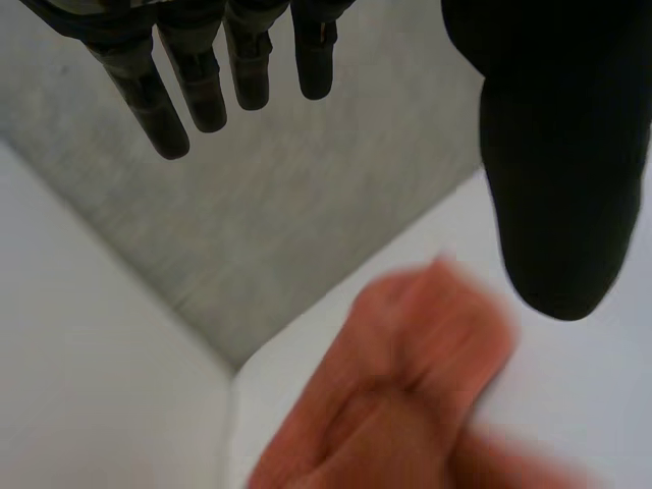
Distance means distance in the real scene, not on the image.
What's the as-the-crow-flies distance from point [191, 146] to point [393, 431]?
47.6 cm
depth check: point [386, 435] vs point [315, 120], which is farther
Point [315, 120]
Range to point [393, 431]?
23.0 cm
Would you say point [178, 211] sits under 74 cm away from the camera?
Yes
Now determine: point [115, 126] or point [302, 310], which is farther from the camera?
Point [302, 310]
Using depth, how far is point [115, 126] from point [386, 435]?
52.3 cm
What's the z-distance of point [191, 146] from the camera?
56.3 cm
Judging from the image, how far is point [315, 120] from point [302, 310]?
29.4 cm
